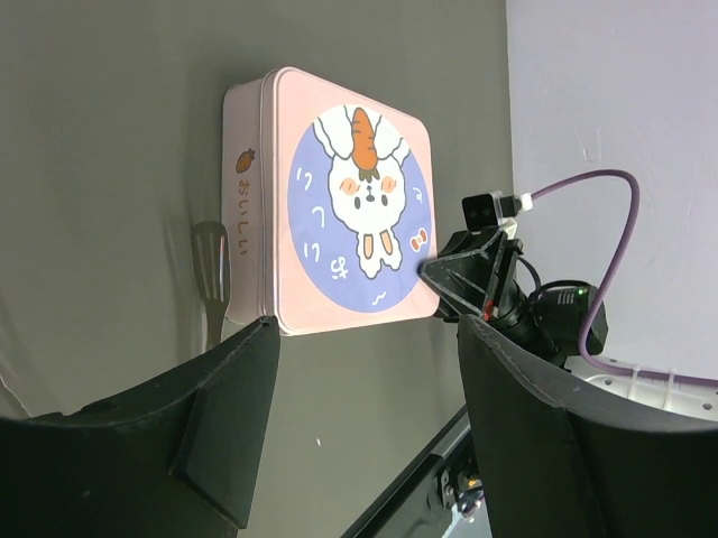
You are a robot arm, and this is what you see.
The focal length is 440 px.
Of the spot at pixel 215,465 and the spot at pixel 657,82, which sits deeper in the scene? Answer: The spot at pixel 657,82 is deeper.
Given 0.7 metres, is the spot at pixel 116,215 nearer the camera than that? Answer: yep
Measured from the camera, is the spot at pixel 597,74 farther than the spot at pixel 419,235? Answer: yep
